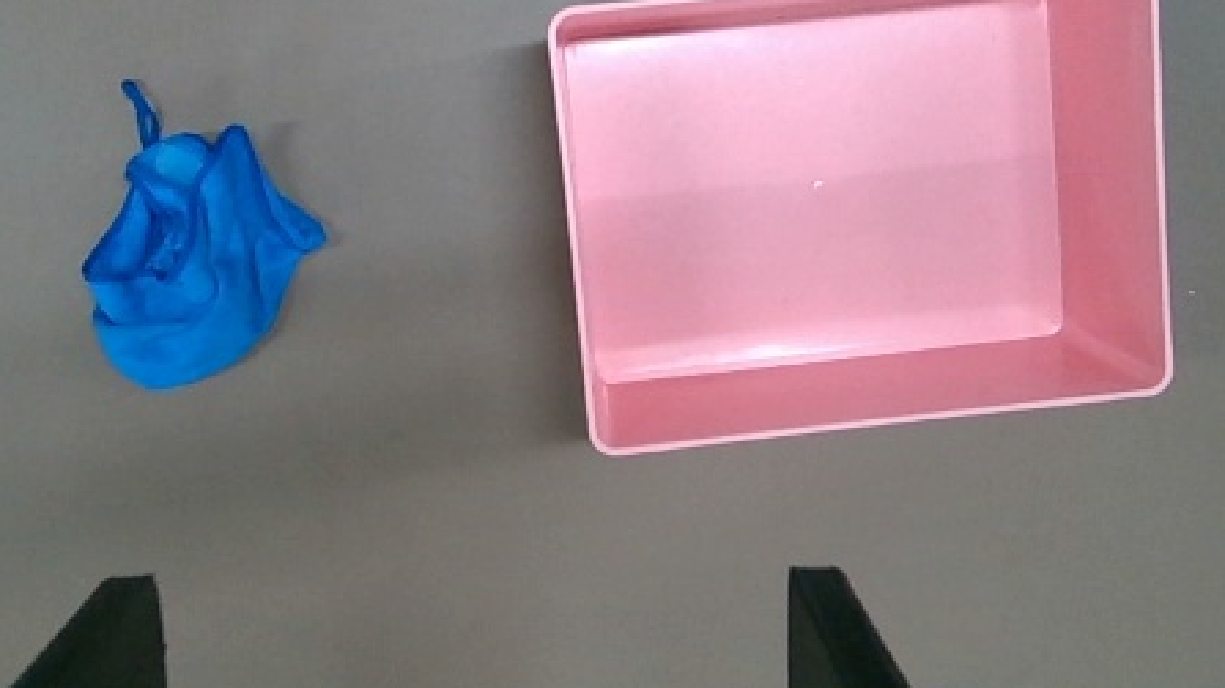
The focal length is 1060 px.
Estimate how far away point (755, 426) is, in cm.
58.7
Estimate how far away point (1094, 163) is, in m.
0.62
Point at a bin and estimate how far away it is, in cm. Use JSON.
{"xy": [864, 204], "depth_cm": 65.7}
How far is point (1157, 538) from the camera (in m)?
0.69
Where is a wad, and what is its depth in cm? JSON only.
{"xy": [190, 259], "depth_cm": 62.8}
